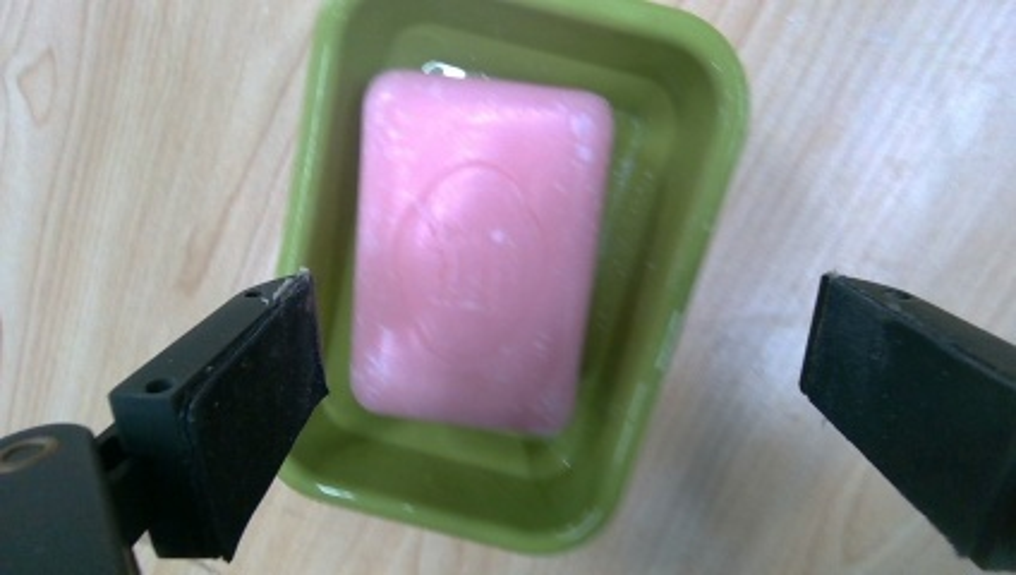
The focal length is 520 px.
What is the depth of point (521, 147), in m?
0.108
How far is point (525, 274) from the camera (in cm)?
11.2
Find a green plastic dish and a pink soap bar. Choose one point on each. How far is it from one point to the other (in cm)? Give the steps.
Green plastic dish: pixel (516, 492), depth ≈ 13.8 cm
Pink soap bar: pixel (485, 161), depth ≈ 10.8 cm
Gap in the image plane ≈ 8.1 cm
Depth gap = 13.8 − 10.8 = 3.0 cm
Distance = √(gap in the image plane² + depth gap²) = √(8.1² + 3.0²) = 8.6 cm
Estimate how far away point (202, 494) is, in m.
0.061
